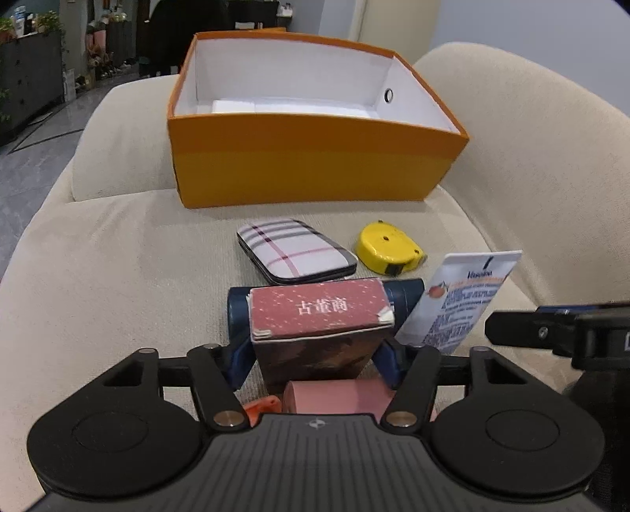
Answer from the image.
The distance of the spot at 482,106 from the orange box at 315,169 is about 13 inches.
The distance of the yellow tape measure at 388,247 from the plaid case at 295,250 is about 4 inches.
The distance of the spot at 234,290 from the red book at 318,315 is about 3 inches.
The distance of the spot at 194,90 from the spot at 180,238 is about 9 inches.
